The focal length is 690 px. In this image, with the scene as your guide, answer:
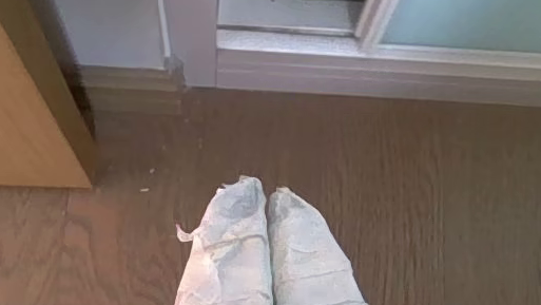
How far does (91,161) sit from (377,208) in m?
0.31

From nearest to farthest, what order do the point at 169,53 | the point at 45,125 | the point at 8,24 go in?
1. the point at 8,24
2. the point at 45,125
3. the point at 169,53

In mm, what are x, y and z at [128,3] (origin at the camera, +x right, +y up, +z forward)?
(-122, 126, 596)

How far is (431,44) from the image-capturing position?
72.8cm

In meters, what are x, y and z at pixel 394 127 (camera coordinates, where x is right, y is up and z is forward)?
(0.135, 0.026, 0.791)

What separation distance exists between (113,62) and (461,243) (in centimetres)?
41.0

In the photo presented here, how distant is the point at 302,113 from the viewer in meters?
0.79

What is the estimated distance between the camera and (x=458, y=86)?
78.1cm

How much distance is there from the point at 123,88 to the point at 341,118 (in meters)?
0.24

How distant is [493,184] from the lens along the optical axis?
78.0 centimetres

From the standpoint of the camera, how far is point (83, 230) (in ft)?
2.33

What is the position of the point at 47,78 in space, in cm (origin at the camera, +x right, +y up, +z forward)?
(-16.3, 5.4, 50.1)

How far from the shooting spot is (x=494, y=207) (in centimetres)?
77.1

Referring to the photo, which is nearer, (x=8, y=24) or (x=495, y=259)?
(x=8, y=24)

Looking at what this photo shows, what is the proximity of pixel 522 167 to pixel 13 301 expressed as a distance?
1.856ft

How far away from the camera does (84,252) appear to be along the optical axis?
703 mm

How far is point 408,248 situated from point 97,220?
13.09 inches

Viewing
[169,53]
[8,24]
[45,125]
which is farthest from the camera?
[169,53]

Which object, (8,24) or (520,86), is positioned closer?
(8,24)

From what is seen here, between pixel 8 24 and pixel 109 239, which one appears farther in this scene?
pixel 109 239

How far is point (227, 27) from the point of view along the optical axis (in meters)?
0.73

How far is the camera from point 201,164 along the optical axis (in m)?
0.75

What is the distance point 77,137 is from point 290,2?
0.27m
